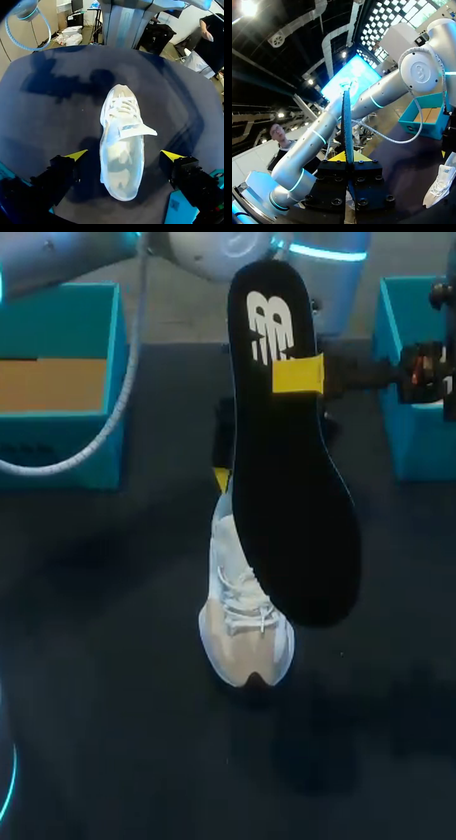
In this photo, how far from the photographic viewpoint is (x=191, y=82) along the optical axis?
0.400 metres

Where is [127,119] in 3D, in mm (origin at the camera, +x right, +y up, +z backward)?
(27, -13, -169)

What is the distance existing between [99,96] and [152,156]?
0.827ft

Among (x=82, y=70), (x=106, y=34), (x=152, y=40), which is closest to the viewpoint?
(x=82, y=70)

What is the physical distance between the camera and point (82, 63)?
0.365m

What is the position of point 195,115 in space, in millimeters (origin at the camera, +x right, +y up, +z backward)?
(370, -16, -323)

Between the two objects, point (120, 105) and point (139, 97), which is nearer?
point (120, 105)

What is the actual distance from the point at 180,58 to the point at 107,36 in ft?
6.652

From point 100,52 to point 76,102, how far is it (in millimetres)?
267

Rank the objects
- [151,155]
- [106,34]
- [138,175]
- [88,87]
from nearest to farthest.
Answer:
[138,175]
[151,155]
[88,87]
[106,34]

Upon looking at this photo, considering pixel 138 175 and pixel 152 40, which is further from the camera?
pixel 152 40

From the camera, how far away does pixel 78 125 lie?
27.6 cm

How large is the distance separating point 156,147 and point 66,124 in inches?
11.04

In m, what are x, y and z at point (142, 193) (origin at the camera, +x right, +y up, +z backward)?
(0.082, -0.245, -0.211)

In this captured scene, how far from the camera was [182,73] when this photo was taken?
0.417 m

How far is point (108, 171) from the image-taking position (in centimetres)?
16.7

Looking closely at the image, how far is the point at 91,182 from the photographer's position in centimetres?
21.9

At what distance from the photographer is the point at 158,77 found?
0.372 m

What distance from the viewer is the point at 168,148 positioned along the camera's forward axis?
0.878 ft

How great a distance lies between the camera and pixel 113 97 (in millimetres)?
237

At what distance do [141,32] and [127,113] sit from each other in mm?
800

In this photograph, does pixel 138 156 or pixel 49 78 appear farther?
pixel 49 78

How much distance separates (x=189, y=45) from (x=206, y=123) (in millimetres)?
2655
